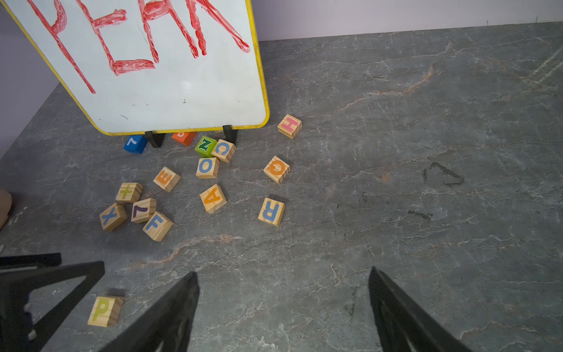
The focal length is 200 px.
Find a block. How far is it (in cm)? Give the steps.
Location: (106, 309)
Edges: (93, 306), (118, 315)
Apparent size = √((118 - 93)² + (315 - 306)²) = 27 px
Real size ≈ 3.4 cm
Depth = focal length × real size / apparent size = 200 × 3.4 / 27 = 25.2 cm
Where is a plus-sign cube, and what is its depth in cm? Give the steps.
Location: (130, 189)
Edges: (119, 189), (139, 196)
Apparent size = √((139 - 119)² + (196 - 189)²) = 21 px
Real size ≈ 3.5 cm
Depth = focal length × real size / apparent size = 200 × 3.5 / 21 = 33.3 cm
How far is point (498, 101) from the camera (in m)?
0.304
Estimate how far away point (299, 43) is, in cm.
42.7
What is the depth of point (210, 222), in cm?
29.7
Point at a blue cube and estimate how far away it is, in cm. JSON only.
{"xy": [135, 143], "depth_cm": 36.2}
